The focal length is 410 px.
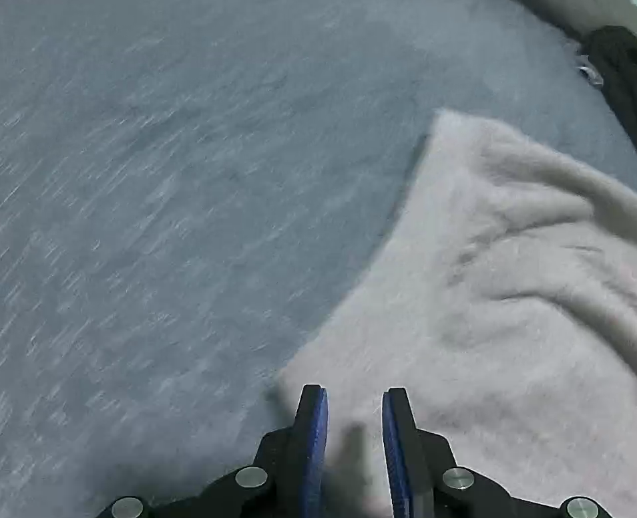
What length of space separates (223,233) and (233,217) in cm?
1.3

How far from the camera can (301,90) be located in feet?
1.037

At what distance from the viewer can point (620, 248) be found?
30.1 centimetres

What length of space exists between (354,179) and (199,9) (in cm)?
26.9

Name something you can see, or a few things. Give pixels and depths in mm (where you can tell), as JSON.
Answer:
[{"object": "light grey fleece garment", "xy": [539, 314]}, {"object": "blue-grey bed cover", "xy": [85, 208], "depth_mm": 205}]

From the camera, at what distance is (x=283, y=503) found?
0.072 meters

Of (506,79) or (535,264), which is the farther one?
(506,79)

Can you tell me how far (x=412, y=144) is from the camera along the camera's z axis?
0.317 m

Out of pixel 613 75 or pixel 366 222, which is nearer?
pixel 366 222

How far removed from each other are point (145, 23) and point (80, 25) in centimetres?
6.8

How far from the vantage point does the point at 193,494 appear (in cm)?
14.7

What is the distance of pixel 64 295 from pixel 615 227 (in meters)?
0.423

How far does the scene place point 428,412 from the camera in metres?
0.188

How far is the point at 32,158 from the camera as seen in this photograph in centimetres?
21.1

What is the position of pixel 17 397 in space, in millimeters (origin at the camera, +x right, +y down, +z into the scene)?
(-140, 59, 143)

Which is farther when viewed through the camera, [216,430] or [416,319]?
[416,319]

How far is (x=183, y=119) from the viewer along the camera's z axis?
0.862 ft

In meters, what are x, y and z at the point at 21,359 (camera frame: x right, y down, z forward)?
(-0.141, 0.044, 0.152)
